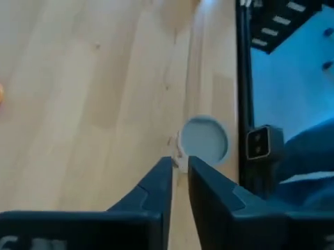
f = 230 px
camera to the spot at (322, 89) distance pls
About 1758 millimeters.
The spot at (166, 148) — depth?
About 313 millimeters.
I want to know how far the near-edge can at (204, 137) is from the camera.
About 276 millimeters.
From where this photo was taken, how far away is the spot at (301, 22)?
About 598 millimeters.
